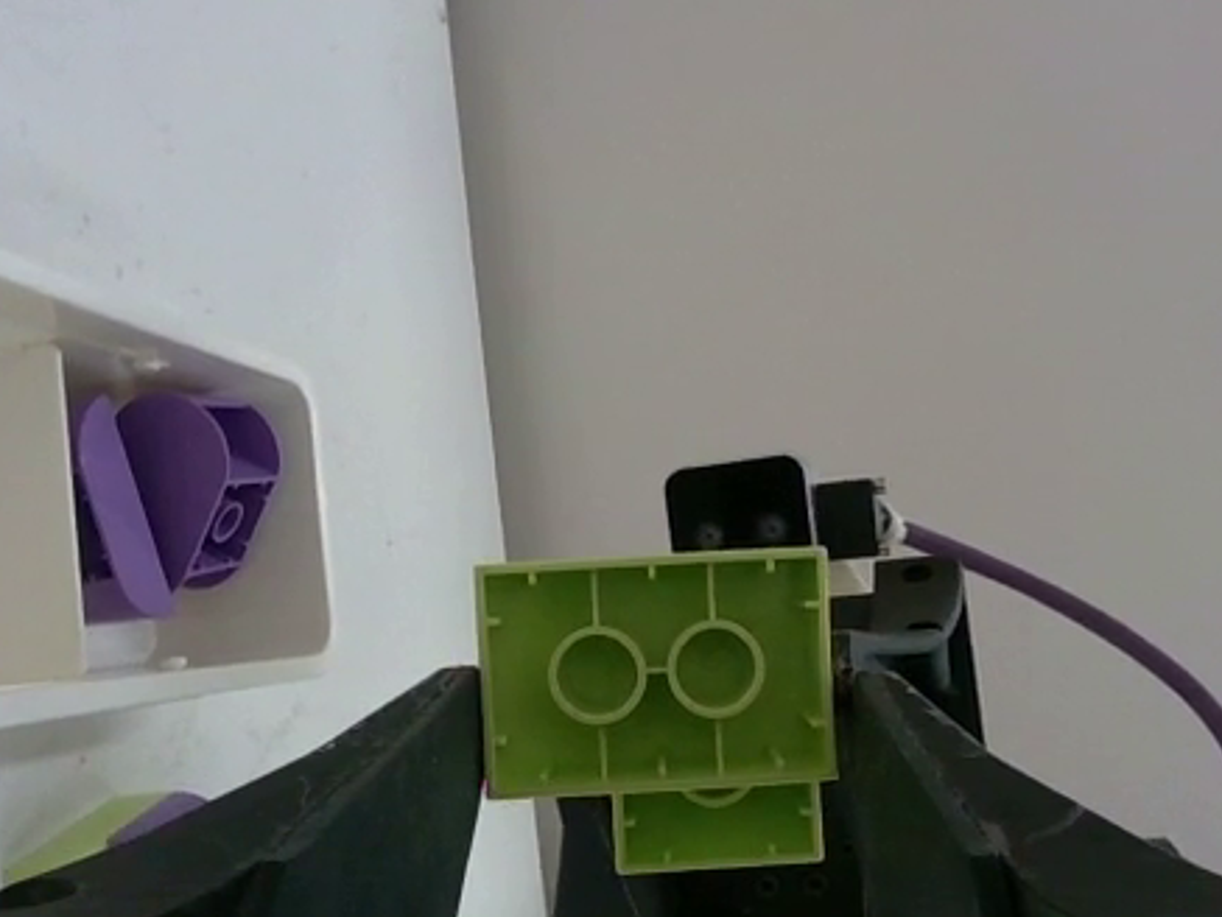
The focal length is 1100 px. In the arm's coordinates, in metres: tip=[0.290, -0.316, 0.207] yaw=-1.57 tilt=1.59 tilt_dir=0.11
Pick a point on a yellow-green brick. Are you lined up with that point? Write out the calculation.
Yellow-green brick: pixel (655, 677)
Going straight down, the gripper lands at: (681, 691)
Error right in the picture ≈ -0.002 m
Error up in the picture ≈ 0.001 m
Picture right, in the arm's axes = (cos(yaw), sin(yaw)) = (cos(-1.57), sin(-1.57)) = (0.001, -1.000)
Picture up, in the arm's axes = (-sin(yaw), cos(yaw)) = (1.000, 0.001)
Move = error right * picture right + error up * picture up = -0.002 * (0.001, -1.000) + 0.001 * (1.000, 0.001) = (0.001, 0.002) m
Target = tip + move = (0.290, -0.316) + (0.001, 0.002) = (0.291, -0.314) m
Length of the move = sqrt(0.001^2 + 0.002^2) = 0.002 m
Lined up (within 0.02 m)? 0.002 < 0.02, so yes
